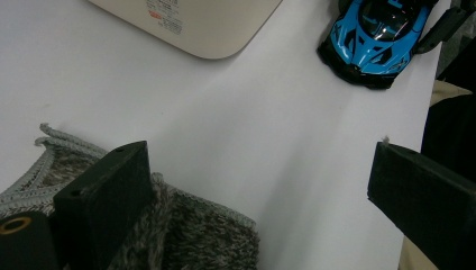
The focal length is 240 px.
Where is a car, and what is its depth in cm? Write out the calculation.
Pixel: (366, 50)
Opposite edges: (340, 16), (413, 50)
Apparent size = √((413 - 340)² + (50 - 16)²) = 81 px
Real size ≈ 6.4 cm
Depth = focal length · real size / apparent size = 240 · 6.4 / 81 = 19.0 cm
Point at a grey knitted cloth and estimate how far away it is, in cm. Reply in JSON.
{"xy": [191, 234], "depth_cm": 12.1}
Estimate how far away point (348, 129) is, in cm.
18.4
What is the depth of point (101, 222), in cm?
6.4
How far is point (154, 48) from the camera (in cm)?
20.1
